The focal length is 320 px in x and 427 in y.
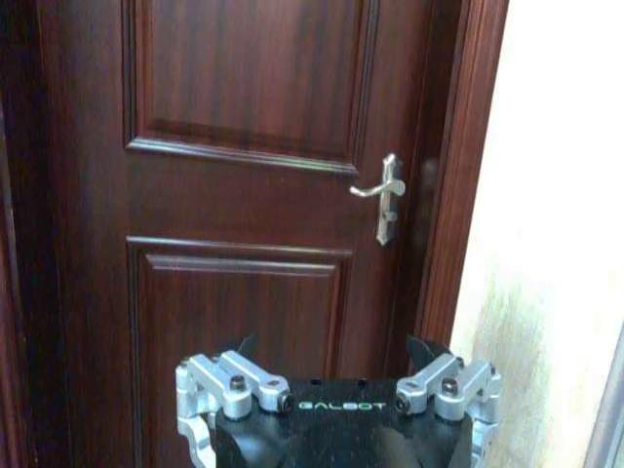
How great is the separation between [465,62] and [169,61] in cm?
53.5

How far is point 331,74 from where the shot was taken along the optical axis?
632 mm

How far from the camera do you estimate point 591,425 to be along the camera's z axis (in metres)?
0.83

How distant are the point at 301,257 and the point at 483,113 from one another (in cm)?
41.1

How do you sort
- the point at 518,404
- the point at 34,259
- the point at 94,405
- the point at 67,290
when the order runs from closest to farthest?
1. the point at 34,259
2. the point at 67,290
3. the point at 94,405
4. the point at 518,404

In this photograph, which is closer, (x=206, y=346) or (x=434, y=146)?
(x=434, y=146)

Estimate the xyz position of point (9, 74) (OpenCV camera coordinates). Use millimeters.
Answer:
(-451, -181, 459)

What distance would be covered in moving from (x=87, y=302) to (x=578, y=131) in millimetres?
1034

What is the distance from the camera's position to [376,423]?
0.402 feet

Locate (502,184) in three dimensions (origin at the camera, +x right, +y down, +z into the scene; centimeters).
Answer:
(37.8, -8.5, 65.0)

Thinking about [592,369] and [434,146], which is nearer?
[434,146]

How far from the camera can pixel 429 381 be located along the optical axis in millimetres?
137

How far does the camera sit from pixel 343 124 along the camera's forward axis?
65.6 centimetres

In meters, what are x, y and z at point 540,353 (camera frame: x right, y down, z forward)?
(0.532, 0.204, 0.758)

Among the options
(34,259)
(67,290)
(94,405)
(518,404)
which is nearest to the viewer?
(34,259)

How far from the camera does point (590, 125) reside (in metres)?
0.67

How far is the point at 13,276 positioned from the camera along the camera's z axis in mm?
489

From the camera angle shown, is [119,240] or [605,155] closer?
[119,240]

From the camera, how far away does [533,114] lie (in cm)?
63.4

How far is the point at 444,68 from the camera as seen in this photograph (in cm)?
60.7

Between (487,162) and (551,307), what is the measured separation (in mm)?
329

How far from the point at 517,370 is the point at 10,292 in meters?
1.00

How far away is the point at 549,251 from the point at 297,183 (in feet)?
1.87
